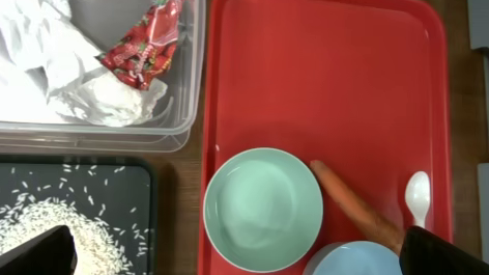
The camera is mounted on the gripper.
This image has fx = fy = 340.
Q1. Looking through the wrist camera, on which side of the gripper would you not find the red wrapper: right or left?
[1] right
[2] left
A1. [1] right

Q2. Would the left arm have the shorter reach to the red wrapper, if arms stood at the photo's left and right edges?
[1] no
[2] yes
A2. [2] yes

